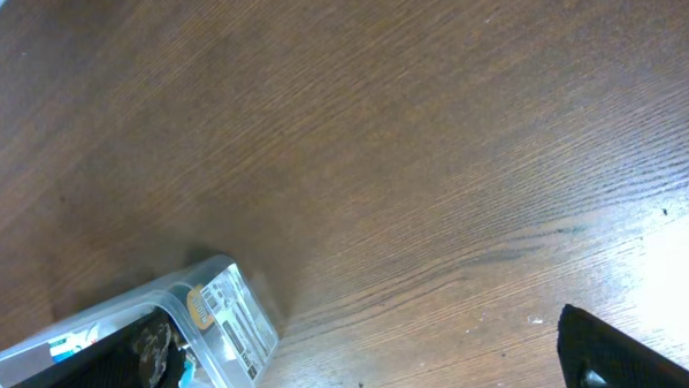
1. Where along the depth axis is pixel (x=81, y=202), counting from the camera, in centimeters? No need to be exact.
Pixel (x=81, y=202) is at a depth of 39 centimeters.
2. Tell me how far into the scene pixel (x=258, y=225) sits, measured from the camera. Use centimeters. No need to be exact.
The camera sees pixel (x=258, y=225) at a depth of 34 centimeters.
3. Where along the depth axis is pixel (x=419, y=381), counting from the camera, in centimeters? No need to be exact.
Pixel (x=419, y=381) lies at roughly 35 centimeters from the camera.
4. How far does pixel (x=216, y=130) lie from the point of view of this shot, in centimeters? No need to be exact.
Pixel (x=216, y=130) sits 33 centimeters from the camera.
